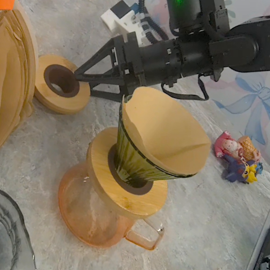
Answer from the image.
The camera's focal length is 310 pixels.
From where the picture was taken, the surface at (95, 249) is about 0.391 metres away.
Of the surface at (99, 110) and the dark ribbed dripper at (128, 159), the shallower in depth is the dark ribbed dripper at (128, 159).
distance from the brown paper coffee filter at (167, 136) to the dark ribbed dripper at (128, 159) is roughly 0.064 metres
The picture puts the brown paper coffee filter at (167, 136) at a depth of 0.352 metres.
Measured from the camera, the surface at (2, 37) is 0.343 metres away.
